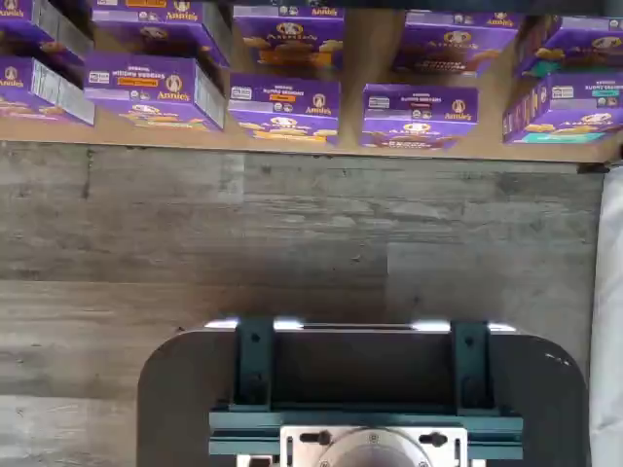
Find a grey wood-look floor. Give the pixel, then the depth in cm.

column 195, row 243, 101.5 centimeters

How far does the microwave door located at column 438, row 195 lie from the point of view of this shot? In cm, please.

I don't see the microwave door anywhere in the frame.

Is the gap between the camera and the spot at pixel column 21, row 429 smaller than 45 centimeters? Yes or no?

No

